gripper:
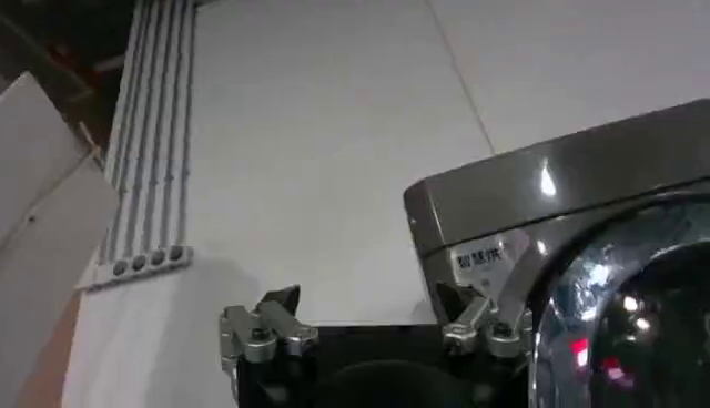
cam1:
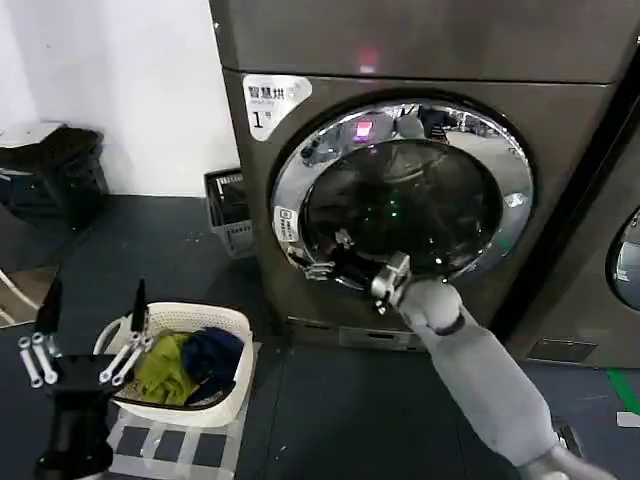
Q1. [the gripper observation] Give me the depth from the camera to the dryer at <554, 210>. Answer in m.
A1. 0.57 m.

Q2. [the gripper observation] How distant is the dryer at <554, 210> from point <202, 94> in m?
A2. 2.13 m.

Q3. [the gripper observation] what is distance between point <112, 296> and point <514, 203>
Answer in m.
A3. 1.81 m.

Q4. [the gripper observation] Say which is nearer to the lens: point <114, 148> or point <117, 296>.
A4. Point <117, 296>.

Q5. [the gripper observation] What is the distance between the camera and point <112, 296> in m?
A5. 1.68 m.

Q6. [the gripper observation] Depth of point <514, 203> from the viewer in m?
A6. 0.59 m.

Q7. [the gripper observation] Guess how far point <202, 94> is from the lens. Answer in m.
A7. 2.18 m.

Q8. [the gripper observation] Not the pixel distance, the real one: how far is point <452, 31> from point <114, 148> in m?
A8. 2.03 m.

